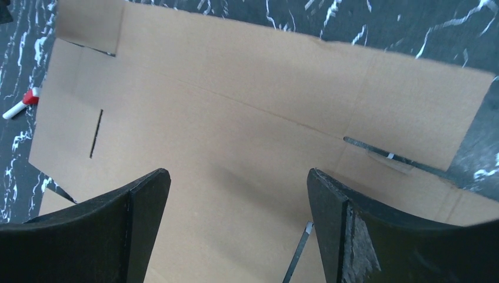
Projected onto the approach axis, the distance from the fingertips to the red-and-white marker pen comes to 195 mm.
Lining my fingers up with the red-and-white marker pen takes a sideways move of 297 mm to the left.
Measured left/right from the fingertips, the cardboard at (226, 101) sits 11 mm to the left.
The gripper's remaining advance to be level with the cardboard at (226, 101) is 80 mm.
